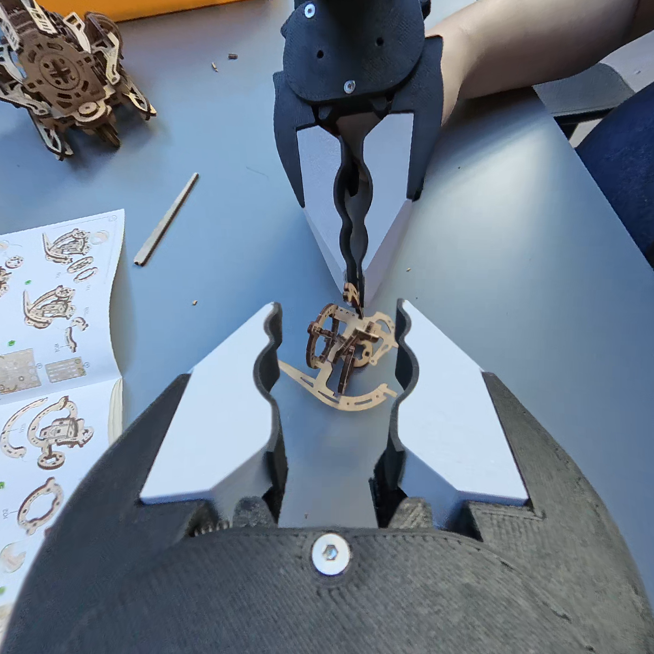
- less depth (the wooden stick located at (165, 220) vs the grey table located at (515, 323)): the grey table
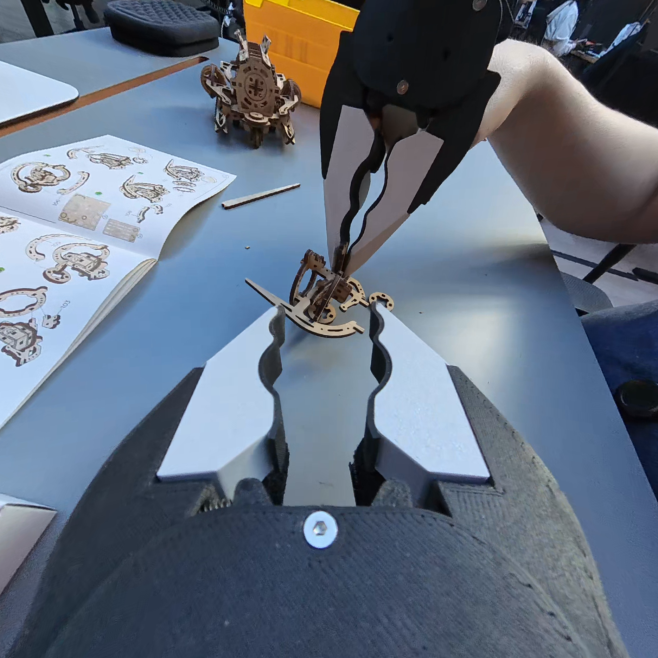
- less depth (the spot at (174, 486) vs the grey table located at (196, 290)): the spot at (174, 486)
